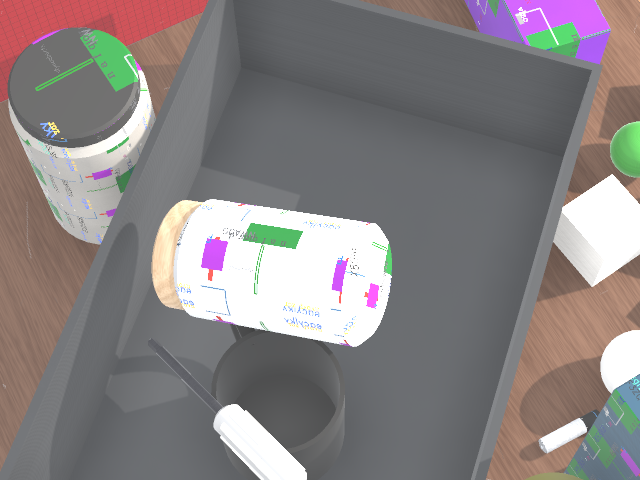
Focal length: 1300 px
viewer distance to the jar at (80, 123):
788 millimeters
sensor-to-point (633, 397) distance:
658 millimeters
the battery at (568, 432) to point (633, 397) straight line:
197 millimeters
the battery at (568, 432) camera range:
849 millimeters
distance camera to the block at (600, 230):
871 millimeters
point (450, 52) depth value:
871 millimeters
straight-line distance the jar at (80, 123) to the block at (600, 230):
349 millimeters
distance from camera to point (57, 410):
782 millimeters
